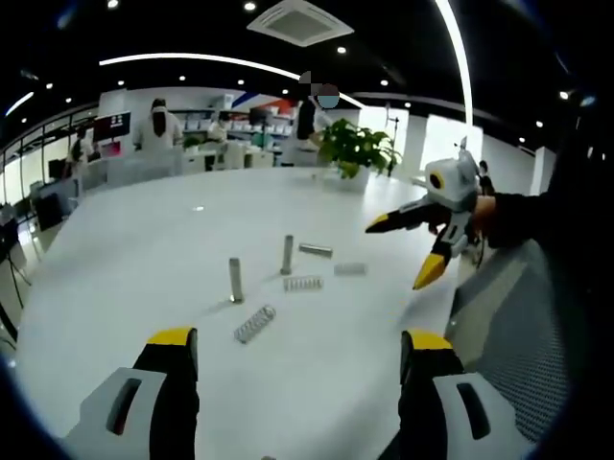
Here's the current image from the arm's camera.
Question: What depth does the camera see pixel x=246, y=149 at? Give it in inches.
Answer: 111.9 inches

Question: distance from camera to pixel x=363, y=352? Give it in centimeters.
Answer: 18.1 centimeters

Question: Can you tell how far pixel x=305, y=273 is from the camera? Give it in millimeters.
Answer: 300 millimeters

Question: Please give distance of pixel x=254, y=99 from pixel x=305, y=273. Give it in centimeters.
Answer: 523.8 centimeters

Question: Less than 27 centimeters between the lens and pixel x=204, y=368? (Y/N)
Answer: Y

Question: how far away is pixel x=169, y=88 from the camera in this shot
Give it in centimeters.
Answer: 278.6 centimeters

